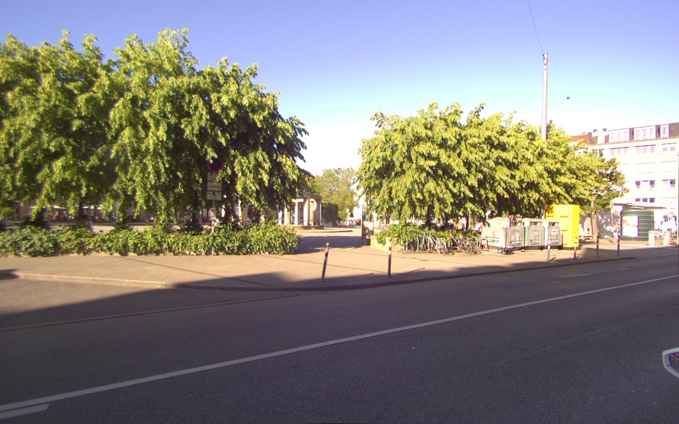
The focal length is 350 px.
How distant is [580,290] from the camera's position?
7.50 m

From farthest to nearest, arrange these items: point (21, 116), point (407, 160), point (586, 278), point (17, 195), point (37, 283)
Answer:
point (407, 160) > point (17, 195) > point (21, 116) > point (586, 278) > point (37, 283)

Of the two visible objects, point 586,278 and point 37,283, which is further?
point 586,278

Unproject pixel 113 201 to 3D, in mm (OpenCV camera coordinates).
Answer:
(-8423, -476, 12845)

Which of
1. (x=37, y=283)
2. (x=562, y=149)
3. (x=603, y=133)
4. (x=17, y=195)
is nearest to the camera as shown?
(x=37, y=283)

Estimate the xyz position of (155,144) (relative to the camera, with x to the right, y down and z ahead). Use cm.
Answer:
(-622, -224, 1157)

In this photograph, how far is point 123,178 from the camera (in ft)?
40.5

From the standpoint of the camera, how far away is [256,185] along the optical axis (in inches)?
521

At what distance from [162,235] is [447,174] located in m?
12.6

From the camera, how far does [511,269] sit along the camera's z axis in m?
11.3

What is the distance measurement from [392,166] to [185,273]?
1049 cm

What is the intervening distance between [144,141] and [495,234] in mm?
15522

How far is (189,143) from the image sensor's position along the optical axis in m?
12.7

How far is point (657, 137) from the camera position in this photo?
2504 inches

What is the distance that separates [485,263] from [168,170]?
1176 centimetres

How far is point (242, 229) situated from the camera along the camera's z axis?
14.1 metres

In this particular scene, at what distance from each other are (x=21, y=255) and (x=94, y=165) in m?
4.11

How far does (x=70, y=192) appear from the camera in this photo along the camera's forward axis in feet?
39.8

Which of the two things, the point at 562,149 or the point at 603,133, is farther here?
the point at 603,133

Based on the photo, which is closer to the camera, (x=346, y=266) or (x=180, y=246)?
(x=346, y=266)

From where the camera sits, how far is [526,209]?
19.9m

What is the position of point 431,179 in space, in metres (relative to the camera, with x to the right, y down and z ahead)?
(4.16, -1.56, 16.15)

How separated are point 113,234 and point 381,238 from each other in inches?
427
